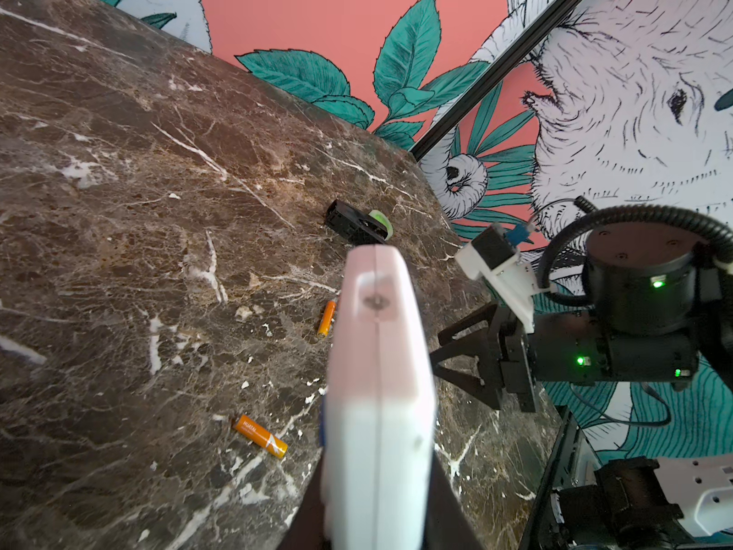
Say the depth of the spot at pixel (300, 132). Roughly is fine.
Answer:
Close to 20 inches.
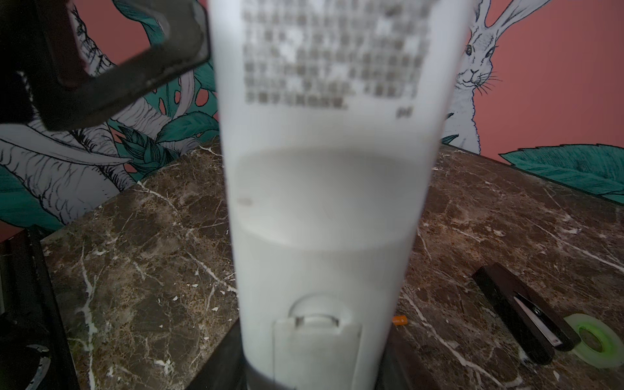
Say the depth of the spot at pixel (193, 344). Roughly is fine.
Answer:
Close to 3 inches.
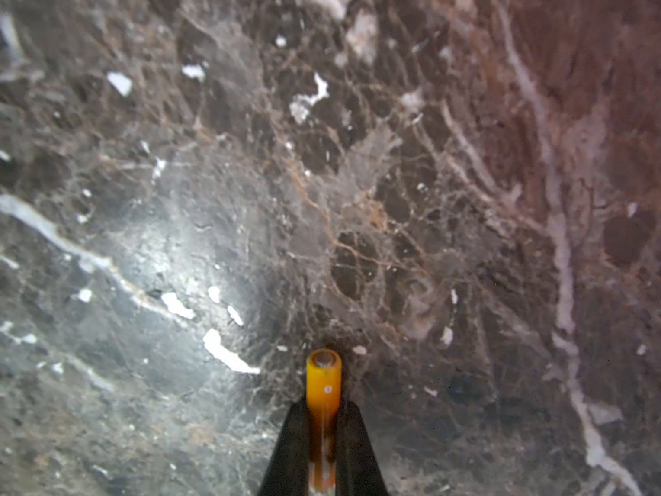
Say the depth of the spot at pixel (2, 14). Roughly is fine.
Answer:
Close to 3 inches.
